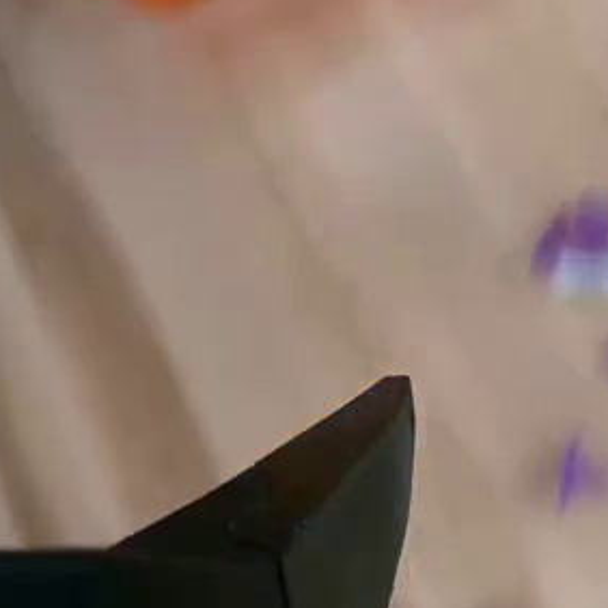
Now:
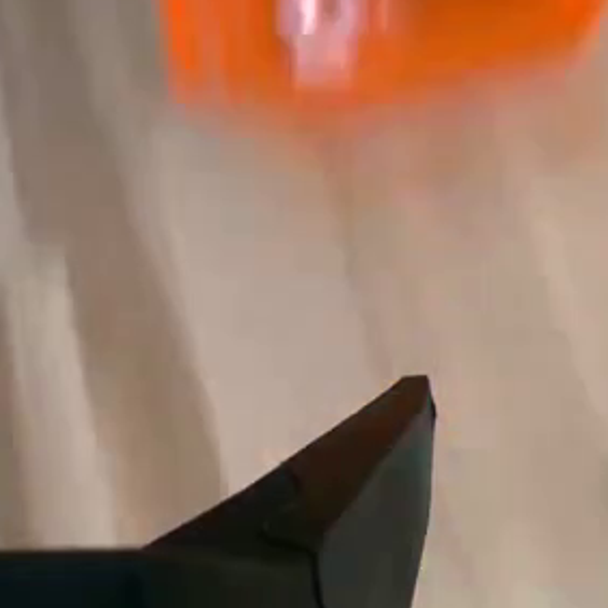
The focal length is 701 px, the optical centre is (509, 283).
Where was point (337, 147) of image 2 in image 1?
[204, 18]
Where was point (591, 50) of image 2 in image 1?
out of view
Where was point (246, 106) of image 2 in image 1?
[116, 0]
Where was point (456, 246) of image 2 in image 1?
[326, 82]
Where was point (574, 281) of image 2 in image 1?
[439, 87]
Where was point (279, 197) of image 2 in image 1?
[161, 75]
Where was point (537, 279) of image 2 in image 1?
[405, 93]
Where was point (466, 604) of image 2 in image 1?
hidden
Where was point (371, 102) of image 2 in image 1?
out of view
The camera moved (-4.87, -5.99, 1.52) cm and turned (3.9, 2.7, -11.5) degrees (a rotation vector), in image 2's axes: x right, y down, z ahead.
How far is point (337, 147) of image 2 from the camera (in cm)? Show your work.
Match in image 1: (204, 18)
Lens distortion: small
With the camera's turn undone = (204, 18) rotated by (-3.9, -2.7, 11.5) degrees = (227, 9)
Shift in y = 9 - 147 = -138 px
Pixels from centre = 9 - 283 = -274 px
Depth = (focal length · move down - pixels from centre · move ahead) / shift = (701 · (-5.99) - (-274) · 1.52) / (-138) = (-4198.99 - (-416.48)) / (-138) = -3782.51 / (-138) = 27.4 cm
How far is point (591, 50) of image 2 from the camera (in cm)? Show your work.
Match in image 1: out of view, so can't triangulate
Depth by eye ≈ 26.7 cm
